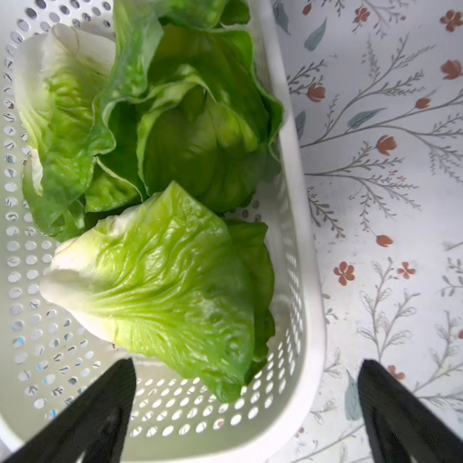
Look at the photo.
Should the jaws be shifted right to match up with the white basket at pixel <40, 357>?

Nope

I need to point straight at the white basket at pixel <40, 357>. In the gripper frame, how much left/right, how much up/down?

Left 169 mm, down 94 mm

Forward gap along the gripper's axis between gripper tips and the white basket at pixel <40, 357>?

79 mm

